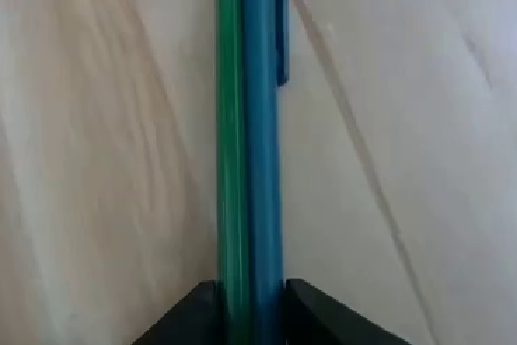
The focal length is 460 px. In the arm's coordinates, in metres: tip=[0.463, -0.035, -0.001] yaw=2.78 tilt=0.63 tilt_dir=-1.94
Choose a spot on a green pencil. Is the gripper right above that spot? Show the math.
Green pencil: at (226, 153)
Spot straight below the gripper: (246, 301)
Gap right in the image ~ -0.005 m
Gap up in the image ~ 0.035 m
Image right, in the arm's axes = (cos(yaw), sin(yaw)) = (cos(2.78), sin(2.78)) = (-0.935, 0.354)
Image up, in the arm's axes = (-sin(yaw), cos(yaw)) = (-0.354, -0.935)
Move = gap right * image right + gap up * image up = -0.005 * (-0.935, 0.354) + 0.035 * (-0.354, -0.935) = (-0.008, -0.034) m
Target = tip + move = (0.463, -0.035) + (-0.008, -0.034) = (0.455, -0.069) m
Length of the move = sqrt((-0.008)**2 + (-0.034)**2) = 0.035 m
Lined up (within 0.02 m)? 0.035 >= 0.02, so no
